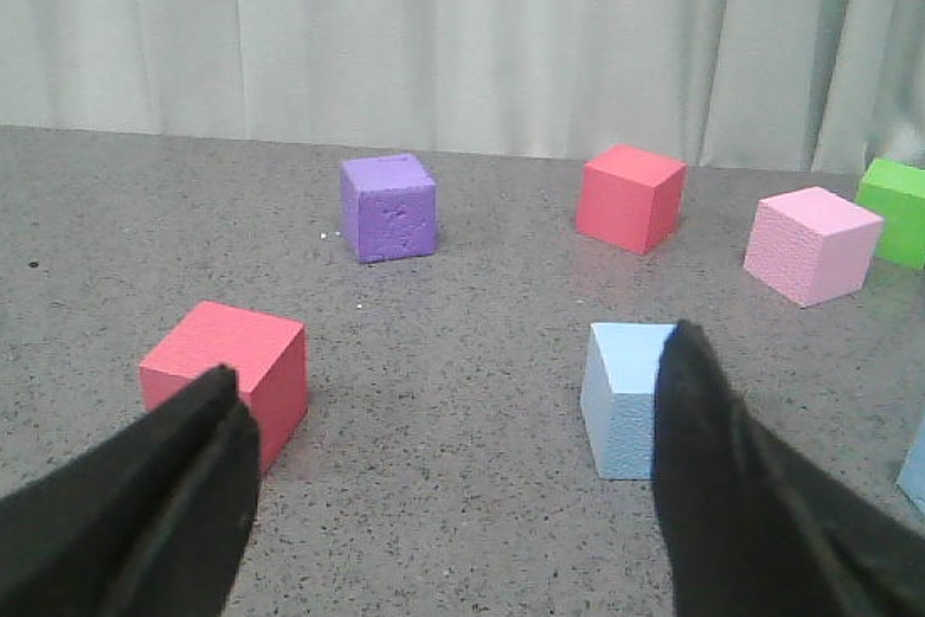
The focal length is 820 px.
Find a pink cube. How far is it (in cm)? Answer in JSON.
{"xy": [261, 345], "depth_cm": 42.1}
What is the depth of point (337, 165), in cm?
76.7
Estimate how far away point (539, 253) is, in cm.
64.4
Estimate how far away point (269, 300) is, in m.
0.57
